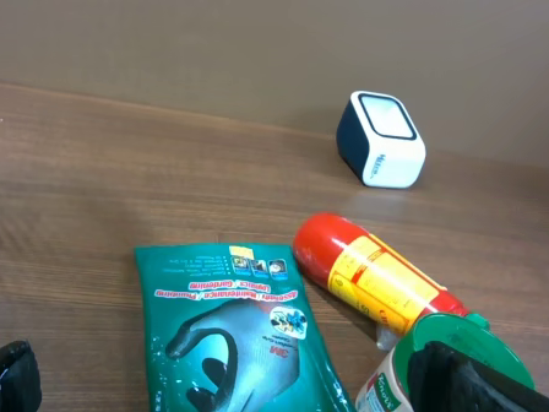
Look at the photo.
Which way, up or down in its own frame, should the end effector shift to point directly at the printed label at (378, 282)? down
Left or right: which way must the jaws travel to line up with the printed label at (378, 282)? right
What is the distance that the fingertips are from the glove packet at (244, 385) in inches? approx. 6.5 inches
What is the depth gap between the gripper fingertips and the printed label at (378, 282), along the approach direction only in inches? approx. 6.9 inches
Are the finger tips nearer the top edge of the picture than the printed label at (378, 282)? no
